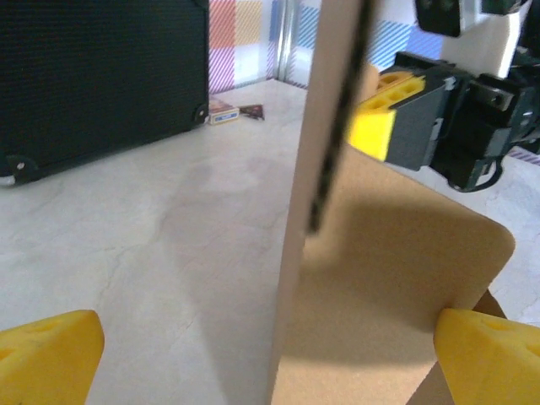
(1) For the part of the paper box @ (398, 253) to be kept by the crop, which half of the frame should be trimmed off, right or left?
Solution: left
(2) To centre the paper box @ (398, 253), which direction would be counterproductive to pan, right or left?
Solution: left
